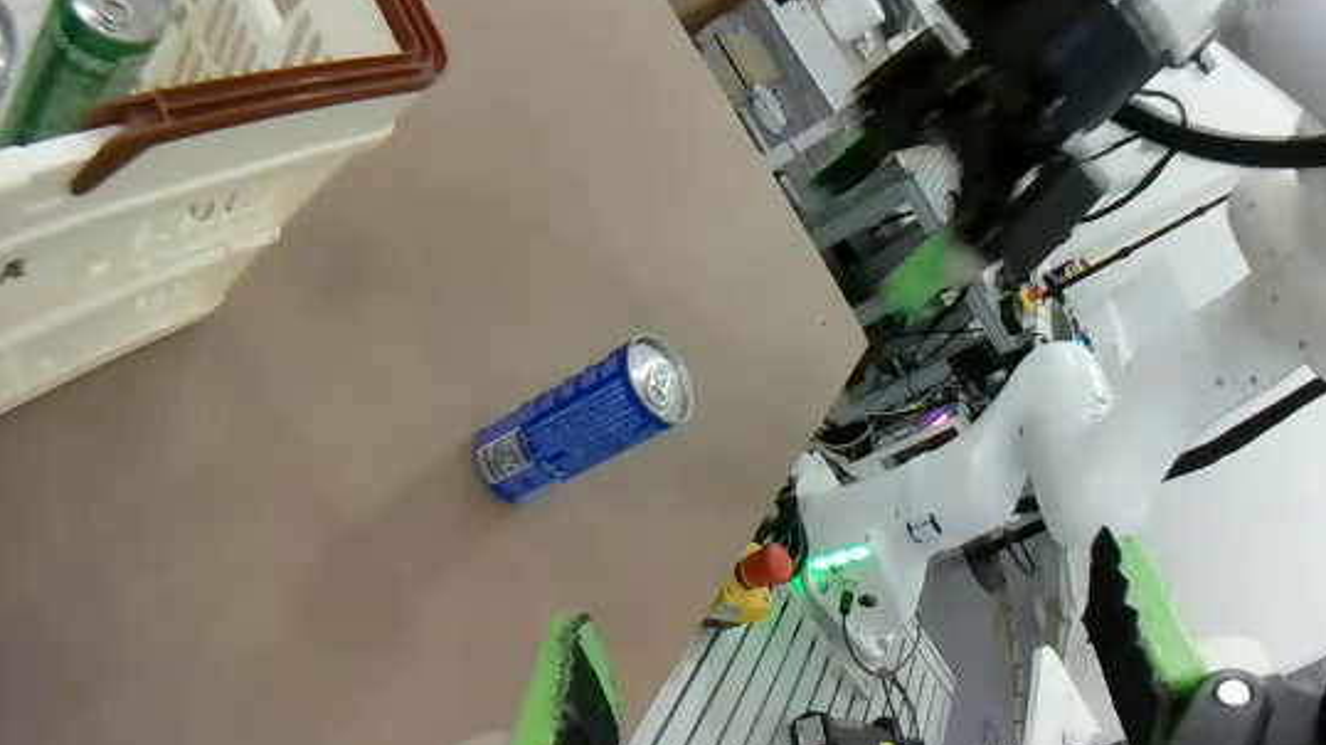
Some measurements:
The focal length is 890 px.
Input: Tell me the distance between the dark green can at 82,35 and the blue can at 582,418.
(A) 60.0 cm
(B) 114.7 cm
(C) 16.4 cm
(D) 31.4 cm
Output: D
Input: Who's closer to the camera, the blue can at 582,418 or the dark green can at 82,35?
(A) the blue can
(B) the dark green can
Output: B
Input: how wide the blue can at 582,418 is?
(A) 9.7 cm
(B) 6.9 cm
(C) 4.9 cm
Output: C
